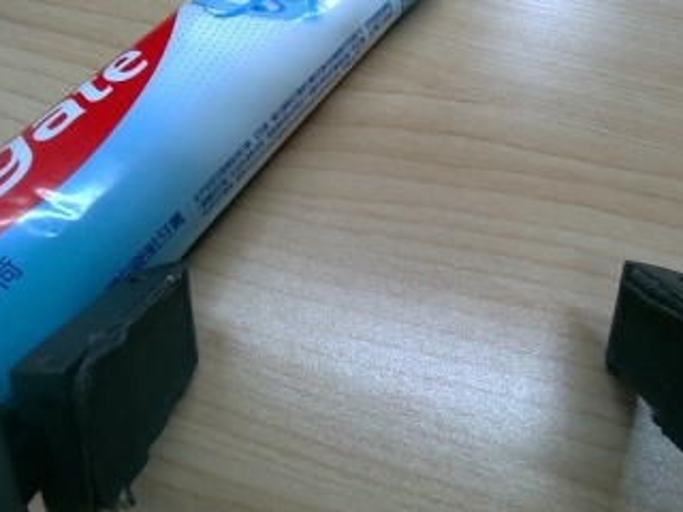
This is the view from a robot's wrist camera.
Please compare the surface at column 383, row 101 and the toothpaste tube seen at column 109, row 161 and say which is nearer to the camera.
The toothpaste tube seen at column 109, row 161

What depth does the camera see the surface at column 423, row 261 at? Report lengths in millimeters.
About 112 mm

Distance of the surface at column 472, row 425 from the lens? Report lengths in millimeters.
About 96 mm

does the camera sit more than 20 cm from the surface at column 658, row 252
No

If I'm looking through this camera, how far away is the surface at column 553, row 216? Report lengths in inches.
About 4.6 in

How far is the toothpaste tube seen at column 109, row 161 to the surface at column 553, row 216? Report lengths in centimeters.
About 10.2 cm

